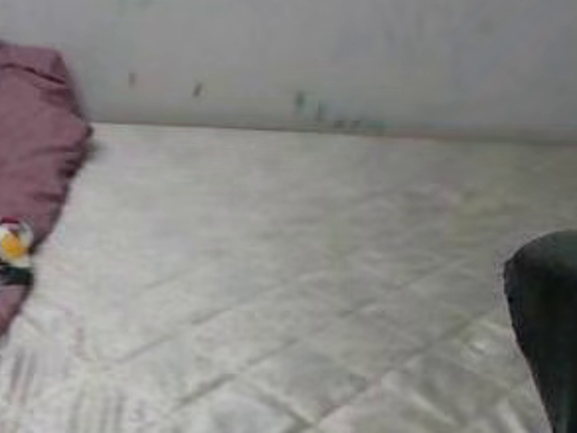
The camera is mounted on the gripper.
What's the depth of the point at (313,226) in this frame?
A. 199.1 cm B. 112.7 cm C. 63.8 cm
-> B.
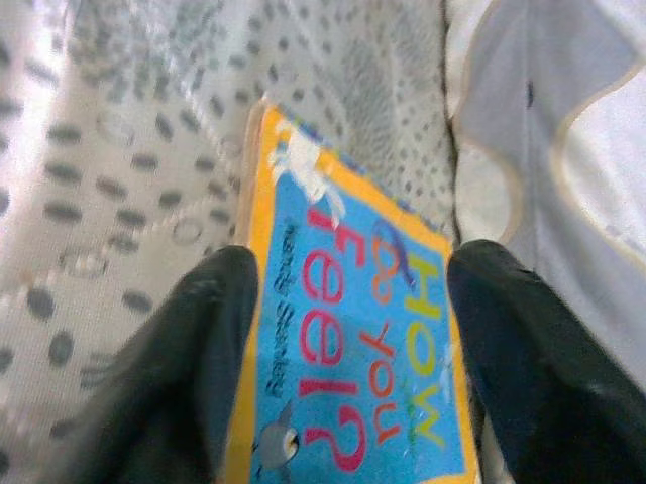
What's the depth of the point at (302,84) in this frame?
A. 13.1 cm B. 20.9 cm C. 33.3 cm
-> B.
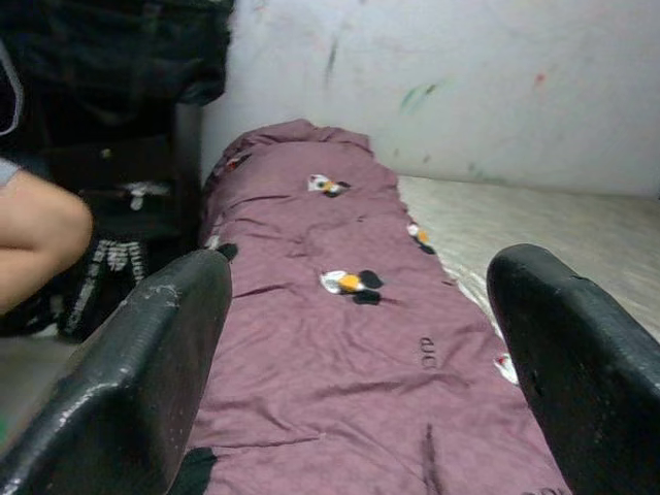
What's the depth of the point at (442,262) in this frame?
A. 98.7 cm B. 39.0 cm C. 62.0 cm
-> A.
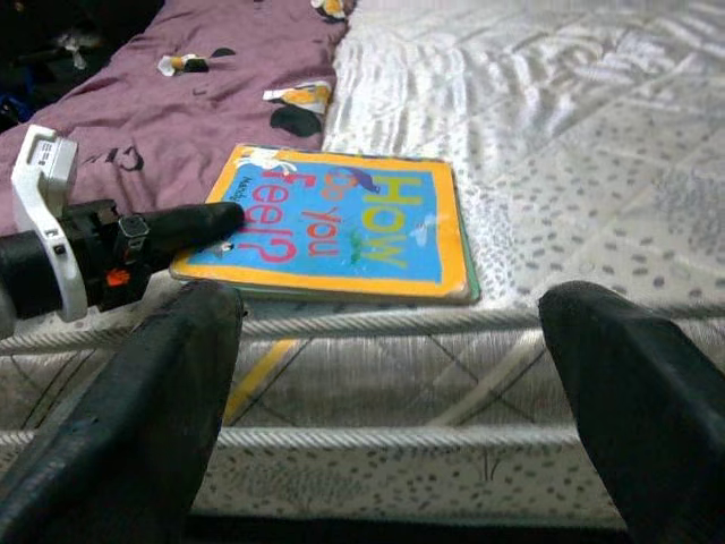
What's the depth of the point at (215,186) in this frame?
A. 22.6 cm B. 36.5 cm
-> B.
